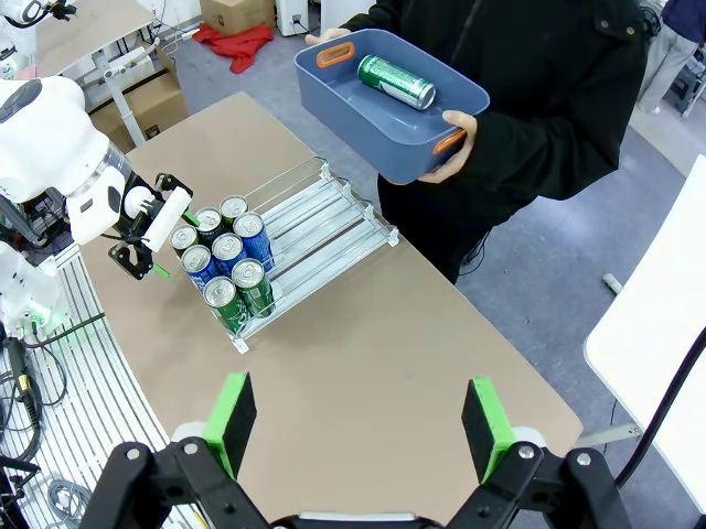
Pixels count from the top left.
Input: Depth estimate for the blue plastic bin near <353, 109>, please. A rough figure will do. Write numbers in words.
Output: Fifty-two centimetres.
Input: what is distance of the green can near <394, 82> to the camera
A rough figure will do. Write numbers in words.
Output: Sixty centimetres.
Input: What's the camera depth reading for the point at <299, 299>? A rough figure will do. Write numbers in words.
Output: Seventy-three centimetres.
